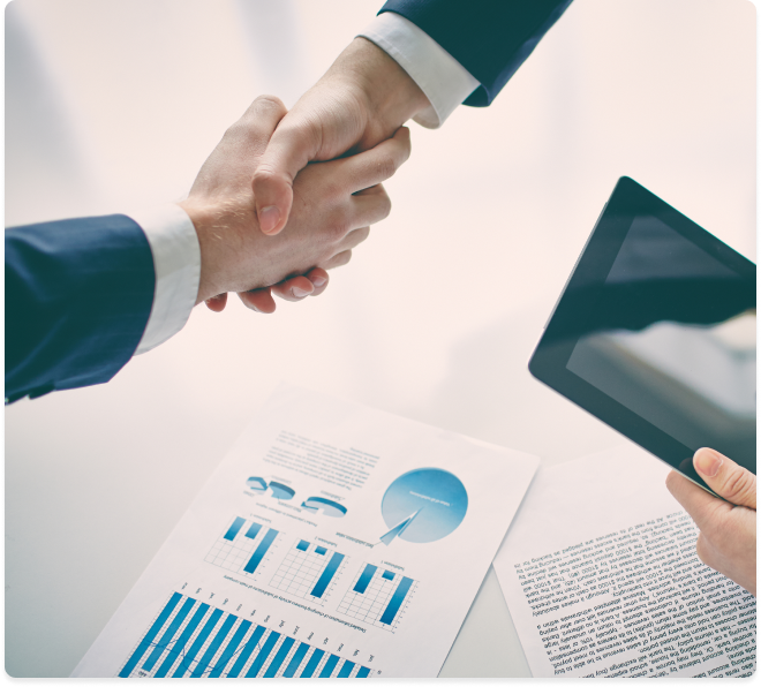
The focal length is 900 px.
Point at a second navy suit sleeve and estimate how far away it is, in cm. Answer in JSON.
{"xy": [74, 302], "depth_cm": 64.5}
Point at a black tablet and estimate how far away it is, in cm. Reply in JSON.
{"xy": [658, 333], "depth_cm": 66.7}
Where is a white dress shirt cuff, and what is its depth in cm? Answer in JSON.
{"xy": [170, 271], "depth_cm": 69.6}
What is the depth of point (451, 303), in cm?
90.2
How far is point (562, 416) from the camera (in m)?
0.795
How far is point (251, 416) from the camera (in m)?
0.833
